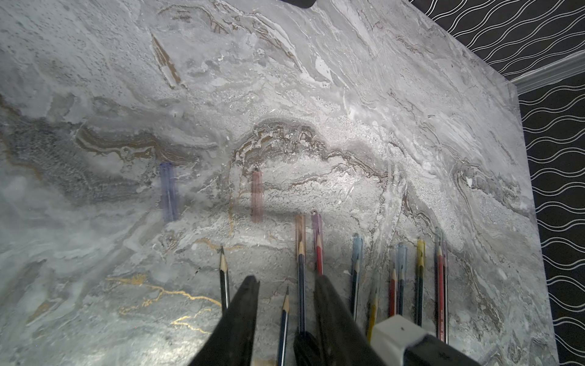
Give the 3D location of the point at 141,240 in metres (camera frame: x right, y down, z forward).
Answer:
(-0.115, 0.050, 0.161)

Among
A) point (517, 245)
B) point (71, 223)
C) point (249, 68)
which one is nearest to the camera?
point (71, 223)

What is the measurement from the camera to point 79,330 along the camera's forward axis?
0.139 meters

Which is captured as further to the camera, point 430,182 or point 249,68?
point 430,182

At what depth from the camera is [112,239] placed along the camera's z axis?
154mm

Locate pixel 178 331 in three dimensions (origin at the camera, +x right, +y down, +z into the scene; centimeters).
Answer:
(-8.7, 11.8, 16.3)

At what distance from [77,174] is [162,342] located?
135mm

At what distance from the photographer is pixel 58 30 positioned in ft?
0.521

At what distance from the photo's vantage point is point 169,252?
0.168m

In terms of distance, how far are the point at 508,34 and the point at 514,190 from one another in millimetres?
340

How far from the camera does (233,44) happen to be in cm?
22.1

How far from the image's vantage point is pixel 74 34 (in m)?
0.162

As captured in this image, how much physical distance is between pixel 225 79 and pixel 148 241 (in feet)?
0.511

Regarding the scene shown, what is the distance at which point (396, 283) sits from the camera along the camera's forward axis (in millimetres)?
264

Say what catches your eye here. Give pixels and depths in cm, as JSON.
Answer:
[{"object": "bare pencil", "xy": [284, 317], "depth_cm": 19.9}, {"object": "purple cover", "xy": [168, 190], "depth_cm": 17.4}, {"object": "pink cover", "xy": [257, 196], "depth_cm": 20.7}]

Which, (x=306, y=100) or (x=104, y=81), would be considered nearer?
(x=104, y=81)

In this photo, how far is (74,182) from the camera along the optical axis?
0.150 meters

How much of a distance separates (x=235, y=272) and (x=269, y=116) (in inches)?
5.98
